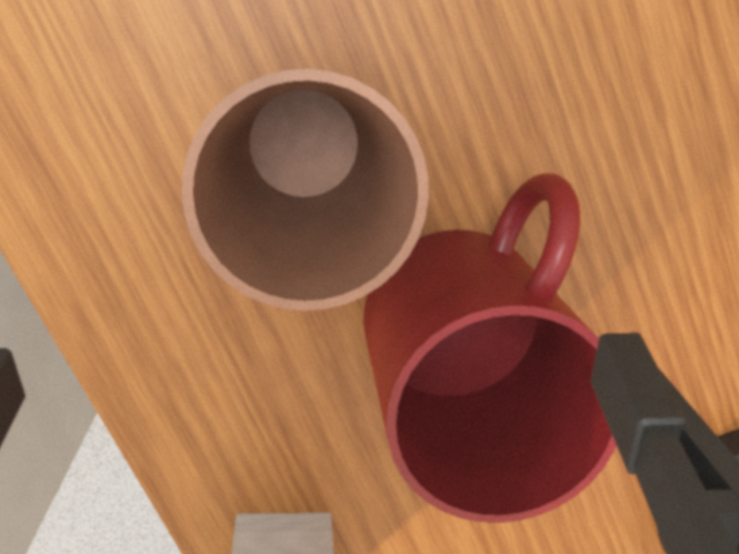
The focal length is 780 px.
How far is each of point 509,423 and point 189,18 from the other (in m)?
0.202

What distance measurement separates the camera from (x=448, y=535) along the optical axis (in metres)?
0.377

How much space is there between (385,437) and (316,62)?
16.8 cm

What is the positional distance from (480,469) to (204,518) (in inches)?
5.62

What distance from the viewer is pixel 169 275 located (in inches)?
12.78

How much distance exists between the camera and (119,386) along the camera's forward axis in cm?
33.8

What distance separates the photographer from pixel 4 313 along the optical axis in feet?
3.218

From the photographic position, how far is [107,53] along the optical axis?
29.5 cm

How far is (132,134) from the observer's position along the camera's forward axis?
305 mm

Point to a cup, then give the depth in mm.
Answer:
(305, 189), 314 mm

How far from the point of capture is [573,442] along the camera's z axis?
0.922ft

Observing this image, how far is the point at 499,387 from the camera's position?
1.129 feet

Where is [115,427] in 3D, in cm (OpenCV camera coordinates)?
(-11.2, 6.7, 34.4)

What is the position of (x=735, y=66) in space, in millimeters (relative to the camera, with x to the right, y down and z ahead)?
(148, -85, 318)

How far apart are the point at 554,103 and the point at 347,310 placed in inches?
4.79

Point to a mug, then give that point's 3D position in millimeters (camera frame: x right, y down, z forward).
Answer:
[492, 379], at (55, 45, 349)
